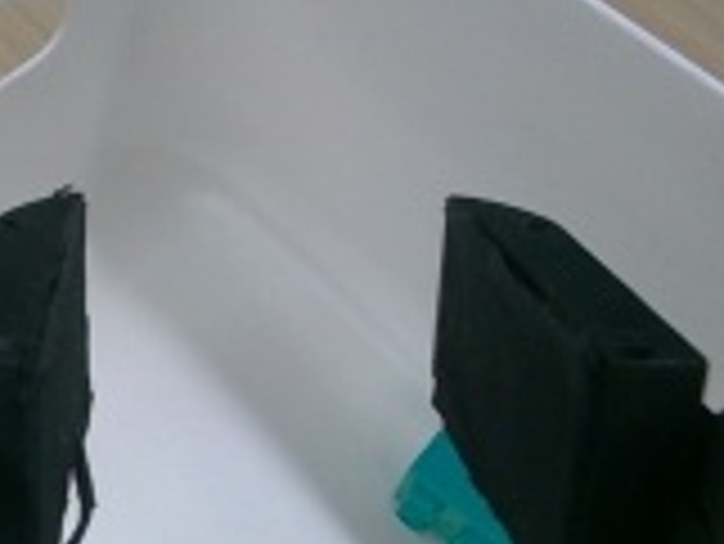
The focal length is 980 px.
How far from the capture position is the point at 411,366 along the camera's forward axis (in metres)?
0.299

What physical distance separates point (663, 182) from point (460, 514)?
10.1cm

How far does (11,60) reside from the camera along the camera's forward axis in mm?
338

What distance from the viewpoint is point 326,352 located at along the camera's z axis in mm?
298

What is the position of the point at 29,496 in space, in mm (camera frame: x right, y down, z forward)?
(-25, 17, 71)

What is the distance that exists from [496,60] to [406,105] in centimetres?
3.5

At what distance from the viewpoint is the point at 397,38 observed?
222 mm

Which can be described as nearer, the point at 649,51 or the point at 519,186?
the point at 649,51

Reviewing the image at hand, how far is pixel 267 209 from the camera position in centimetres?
30.8

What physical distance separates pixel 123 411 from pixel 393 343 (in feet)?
0.271

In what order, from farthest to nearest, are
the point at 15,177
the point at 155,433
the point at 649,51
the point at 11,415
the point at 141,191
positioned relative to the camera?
the point at 141,191
the point at 155,433
the point at 15,177
the point at 649,51
the point at 11,415

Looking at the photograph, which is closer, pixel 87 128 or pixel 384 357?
pixel 87 128

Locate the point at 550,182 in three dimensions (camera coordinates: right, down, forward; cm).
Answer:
(3.9, -2.0, 22.1)

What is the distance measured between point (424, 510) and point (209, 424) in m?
0.066

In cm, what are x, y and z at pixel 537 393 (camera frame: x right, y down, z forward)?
(1.4, 1.0, 8.3)

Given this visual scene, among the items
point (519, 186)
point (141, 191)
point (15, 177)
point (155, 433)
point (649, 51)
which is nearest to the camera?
point (649, 51)

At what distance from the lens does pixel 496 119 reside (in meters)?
0.219

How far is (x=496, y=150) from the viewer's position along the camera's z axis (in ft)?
0.742

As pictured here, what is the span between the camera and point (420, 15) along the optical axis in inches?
8.38

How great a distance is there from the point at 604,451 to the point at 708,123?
0.391ft

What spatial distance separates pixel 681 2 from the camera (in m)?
0.387

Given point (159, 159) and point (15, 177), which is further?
point (159, 159)

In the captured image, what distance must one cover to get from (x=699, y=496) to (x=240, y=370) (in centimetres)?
22.5
